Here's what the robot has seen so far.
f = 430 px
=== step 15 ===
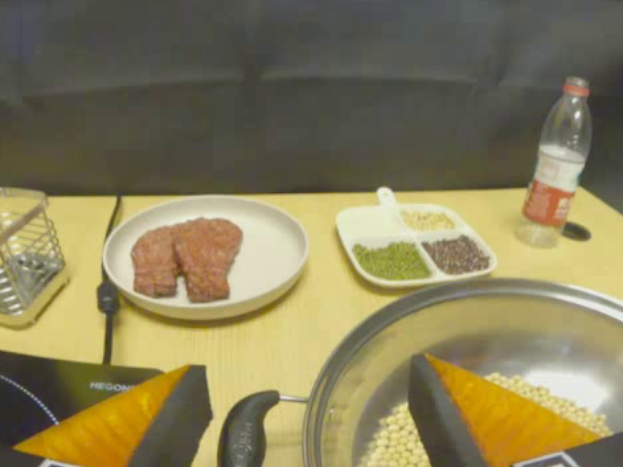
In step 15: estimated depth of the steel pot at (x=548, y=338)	273 mm
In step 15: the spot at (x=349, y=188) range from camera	599 mm
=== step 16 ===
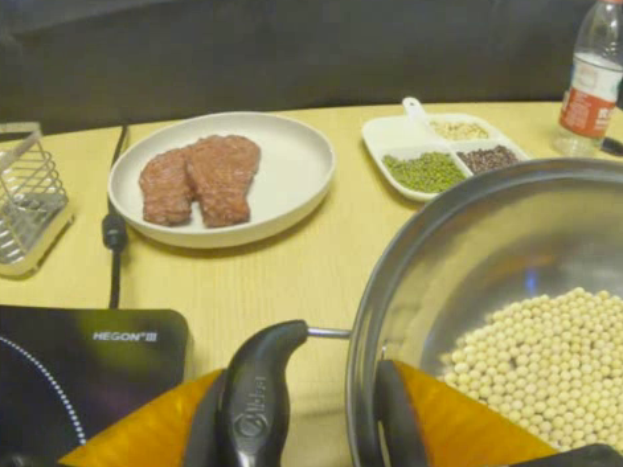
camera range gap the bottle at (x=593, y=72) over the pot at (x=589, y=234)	125 mm
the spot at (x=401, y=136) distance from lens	439 mm
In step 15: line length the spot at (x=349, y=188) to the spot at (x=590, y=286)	360 mm
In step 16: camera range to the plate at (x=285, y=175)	407 mm
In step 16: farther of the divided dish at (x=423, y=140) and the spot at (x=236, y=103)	the spot at (x=236, y=103)
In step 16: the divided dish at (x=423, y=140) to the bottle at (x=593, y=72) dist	214 mm
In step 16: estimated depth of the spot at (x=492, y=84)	520 mm
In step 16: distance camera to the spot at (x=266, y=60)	474 mm
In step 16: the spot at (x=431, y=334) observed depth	202 mm
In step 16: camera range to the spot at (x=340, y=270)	314 mm
